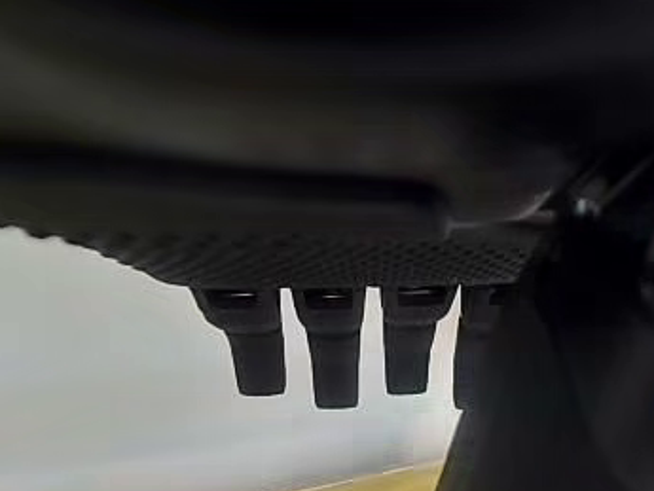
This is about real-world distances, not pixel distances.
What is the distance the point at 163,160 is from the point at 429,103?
0.086 ft

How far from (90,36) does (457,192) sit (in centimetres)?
3.6

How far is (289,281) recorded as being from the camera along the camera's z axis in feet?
0.317

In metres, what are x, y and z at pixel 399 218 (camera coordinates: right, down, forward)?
(0.008, -0.003, 0.065)

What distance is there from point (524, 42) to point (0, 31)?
0.140ft

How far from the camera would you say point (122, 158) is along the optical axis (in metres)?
0.060

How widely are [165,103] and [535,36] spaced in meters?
0.032

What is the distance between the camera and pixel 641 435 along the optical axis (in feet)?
0.158

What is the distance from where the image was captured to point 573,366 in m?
0.053

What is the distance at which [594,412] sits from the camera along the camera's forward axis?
51 millimetres

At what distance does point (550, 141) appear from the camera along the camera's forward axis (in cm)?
5.6

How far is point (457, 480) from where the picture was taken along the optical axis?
0.063 meters

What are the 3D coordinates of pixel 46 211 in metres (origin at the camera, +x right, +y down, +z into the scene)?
(-0.029, -0.003, 0.065)

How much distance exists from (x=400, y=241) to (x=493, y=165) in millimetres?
18

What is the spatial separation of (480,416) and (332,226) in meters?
0.028

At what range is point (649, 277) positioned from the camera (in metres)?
0.054

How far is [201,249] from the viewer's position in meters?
0.081

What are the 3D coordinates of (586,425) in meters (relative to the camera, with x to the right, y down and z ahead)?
(0.025, 0.017, 0.051)
